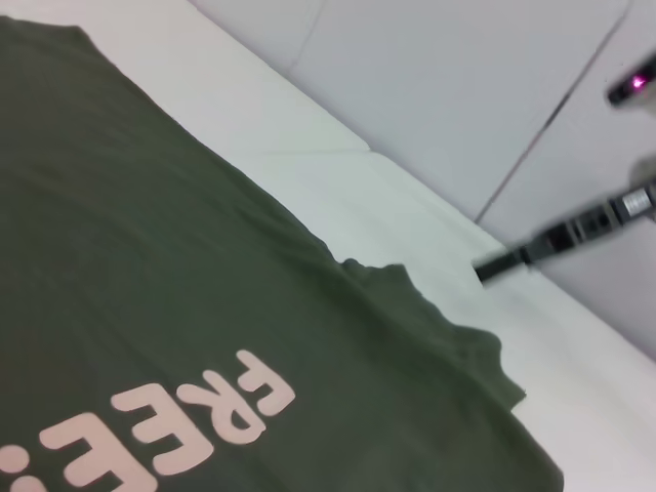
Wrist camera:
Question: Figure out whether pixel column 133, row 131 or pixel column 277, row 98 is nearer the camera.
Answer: pixel column 133, row 131

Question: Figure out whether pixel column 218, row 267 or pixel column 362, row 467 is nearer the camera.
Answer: pixel column 362, row 467

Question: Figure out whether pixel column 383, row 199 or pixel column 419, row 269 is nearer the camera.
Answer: pixel column 419, row 269

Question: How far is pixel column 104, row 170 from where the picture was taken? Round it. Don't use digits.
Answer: forty-nine centimetres

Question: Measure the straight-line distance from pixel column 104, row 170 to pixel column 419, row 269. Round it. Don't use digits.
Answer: thirty-two centimetres

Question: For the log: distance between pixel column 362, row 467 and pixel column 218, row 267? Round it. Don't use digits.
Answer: eighteen centimetres

